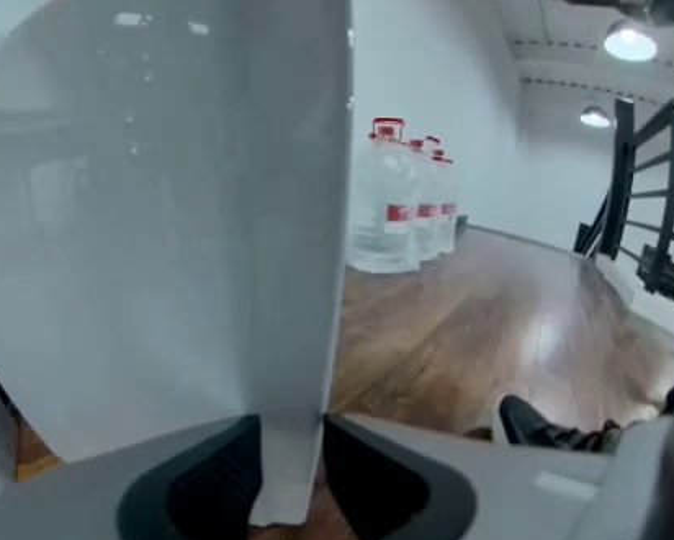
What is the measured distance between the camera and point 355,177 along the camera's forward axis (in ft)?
2.979

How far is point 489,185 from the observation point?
2774mm

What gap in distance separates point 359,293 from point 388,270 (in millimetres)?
236

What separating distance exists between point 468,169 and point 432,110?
37.99 inches

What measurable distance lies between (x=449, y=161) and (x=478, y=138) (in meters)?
1.424

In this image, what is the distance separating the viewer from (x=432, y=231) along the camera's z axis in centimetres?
116.0

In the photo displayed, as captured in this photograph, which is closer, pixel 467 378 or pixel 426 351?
pixel 467 378

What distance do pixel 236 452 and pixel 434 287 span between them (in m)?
0.869

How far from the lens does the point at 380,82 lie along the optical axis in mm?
1033

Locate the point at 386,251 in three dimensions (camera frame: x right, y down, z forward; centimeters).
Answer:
(18.2, -6.9, 91.8)

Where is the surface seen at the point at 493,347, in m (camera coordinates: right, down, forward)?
(0.382, 0.174, 0.554)

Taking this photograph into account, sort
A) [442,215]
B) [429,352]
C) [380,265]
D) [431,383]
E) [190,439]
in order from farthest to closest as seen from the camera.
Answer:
[442,215] → [380,265] → [429,352] → [431,383] → [190,439]

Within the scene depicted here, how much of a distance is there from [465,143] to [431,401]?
232.8 centimetres

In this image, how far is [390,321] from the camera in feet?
1.998

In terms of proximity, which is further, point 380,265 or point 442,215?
point 442,215

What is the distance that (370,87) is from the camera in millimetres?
990

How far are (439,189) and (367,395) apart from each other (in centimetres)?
108.6

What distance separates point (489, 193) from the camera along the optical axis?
110.20 inches

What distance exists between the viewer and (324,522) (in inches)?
7.38

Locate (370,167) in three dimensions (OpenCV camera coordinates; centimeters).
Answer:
(12.6, -35.9, 86.7)

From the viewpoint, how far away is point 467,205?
8.014ft

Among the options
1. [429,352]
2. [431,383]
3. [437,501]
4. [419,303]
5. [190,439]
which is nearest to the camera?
[437,501]

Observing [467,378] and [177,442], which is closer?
[177,442]
